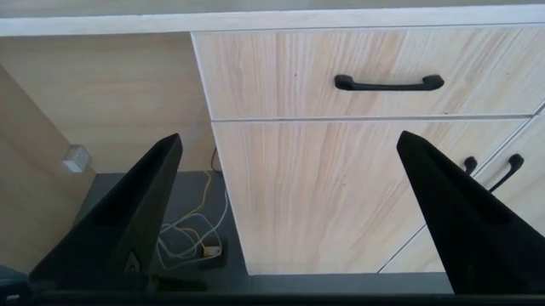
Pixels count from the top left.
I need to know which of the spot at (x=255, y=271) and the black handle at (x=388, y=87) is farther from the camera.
the spot at (x=255, y=271)
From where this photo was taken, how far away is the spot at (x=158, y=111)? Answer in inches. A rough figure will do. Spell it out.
forty-one inches
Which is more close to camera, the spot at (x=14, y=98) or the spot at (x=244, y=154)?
the spot at (x=244, y=154)
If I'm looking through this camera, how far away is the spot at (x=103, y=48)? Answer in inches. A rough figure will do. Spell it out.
thirty-three inches
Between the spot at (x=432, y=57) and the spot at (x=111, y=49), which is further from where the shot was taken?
the spot at (x=111, y=49)
